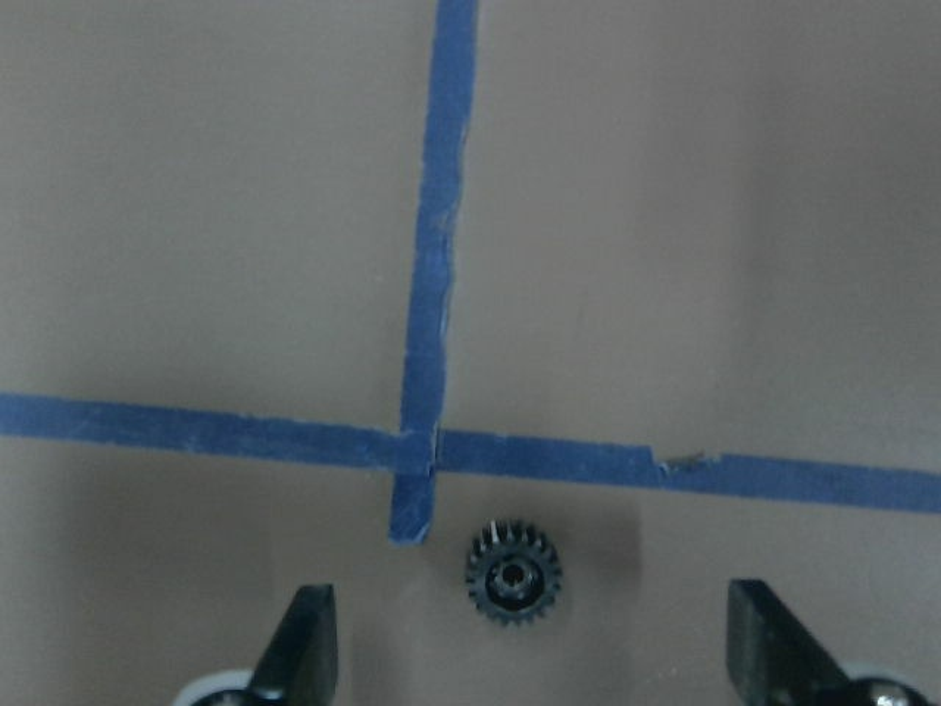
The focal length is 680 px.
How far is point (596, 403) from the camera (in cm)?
16.0
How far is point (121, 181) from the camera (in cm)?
15.5
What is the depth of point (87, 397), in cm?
15.8
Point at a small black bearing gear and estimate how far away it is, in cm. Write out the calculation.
Location: (515, 572)
Edge pixels: (513, 521), (513, 622)
Size in the image = 622 - 521 = 101 px
True size ≈ 2.4 cm
Depth = focal length × true size / size in the image = 680 × 2.4 / 101 = 16.2 cm
